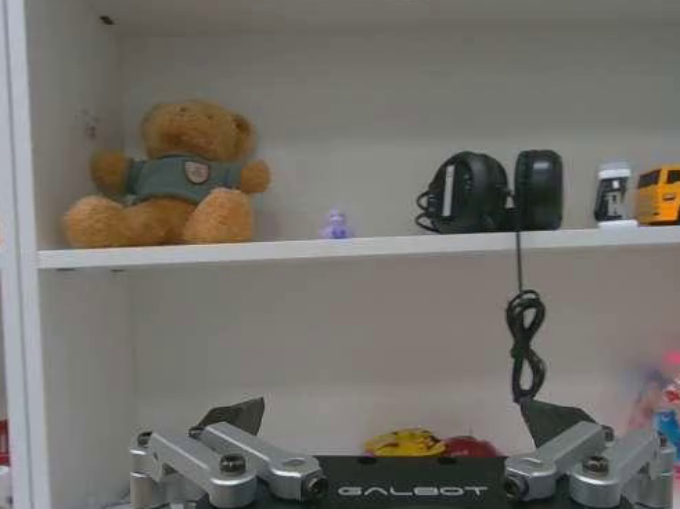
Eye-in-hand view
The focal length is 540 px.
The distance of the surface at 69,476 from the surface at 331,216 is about 418 millimeters.
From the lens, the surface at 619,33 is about 815 millimeters away.
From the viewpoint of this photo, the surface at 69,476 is 606 millimeters away.
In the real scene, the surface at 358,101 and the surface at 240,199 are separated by 293 millimeters, point to point.
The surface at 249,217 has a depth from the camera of 625 millimeters.
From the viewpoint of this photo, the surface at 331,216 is 657 millimeters away.
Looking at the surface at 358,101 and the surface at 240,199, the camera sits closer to the surface at 240,199.
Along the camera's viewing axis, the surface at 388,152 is 817 millimeters out.
